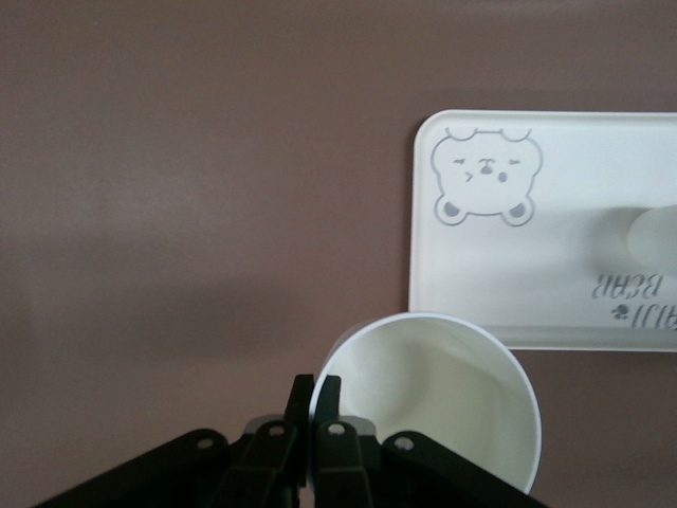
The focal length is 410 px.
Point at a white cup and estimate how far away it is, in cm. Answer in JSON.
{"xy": [426, 373], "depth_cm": 20.2}
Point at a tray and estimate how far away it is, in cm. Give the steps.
Location: (530, 198)
Edge pixels: (542, 348), (546, 112)
Size in pixels = √((546 − 542)² + (348 − 112)²) = 236 px
True size ≈ 22.3 cm
Depth = focal length × true size / size in pixels = 410 × 22.3 / 236 = 38.7 cm
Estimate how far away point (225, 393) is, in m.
0.412
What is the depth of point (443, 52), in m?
0.373
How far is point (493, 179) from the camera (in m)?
0.383
